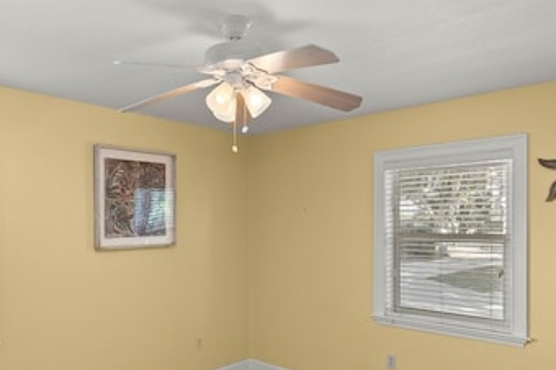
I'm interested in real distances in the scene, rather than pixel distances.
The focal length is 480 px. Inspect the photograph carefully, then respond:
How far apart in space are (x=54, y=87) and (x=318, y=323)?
289cm

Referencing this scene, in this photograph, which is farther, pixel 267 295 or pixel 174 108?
pixel 267 295

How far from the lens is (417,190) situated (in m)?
3.87

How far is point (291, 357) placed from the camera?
174 inches

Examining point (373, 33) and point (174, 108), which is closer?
point (373, 33)

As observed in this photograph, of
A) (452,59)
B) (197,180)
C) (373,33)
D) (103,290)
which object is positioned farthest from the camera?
(197,180)

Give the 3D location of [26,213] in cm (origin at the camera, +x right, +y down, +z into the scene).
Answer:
(-172, 19, 306)

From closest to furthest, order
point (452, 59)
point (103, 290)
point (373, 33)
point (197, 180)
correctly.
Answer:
point (373, 33) → point (452, 59) → point (103, 290) → point (197, 180)

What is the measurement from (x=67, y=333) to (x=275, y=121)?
2.42 metres

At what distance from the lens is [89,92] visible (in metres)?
3.21

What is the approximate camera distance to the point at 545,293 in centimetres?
327

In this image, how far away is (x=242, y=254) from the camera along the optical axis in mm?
4770

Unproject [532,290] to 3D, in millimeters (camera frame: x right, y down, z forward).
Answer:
(1648, 714, 3317)

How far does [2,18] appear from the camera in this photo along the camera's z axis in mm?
2062

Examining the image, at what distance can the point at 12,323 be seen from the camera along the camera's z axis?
9.52 feet

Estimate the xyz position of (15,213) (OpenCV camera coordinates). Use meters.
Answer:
(-1.76, 0.19, 3.00)

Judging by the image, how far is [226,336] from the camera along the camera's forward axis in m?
4.49

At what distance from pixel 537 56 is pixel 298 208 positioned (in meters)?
2.20

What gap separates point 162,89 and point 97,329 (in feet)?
6.08

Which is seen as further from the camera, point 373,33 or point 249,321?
point 249,321

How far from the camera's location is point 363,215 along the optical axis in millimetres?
4091

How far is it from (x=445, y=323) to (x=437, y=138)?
4.49 ft

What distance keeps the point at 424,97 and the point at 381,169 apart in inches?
25.3
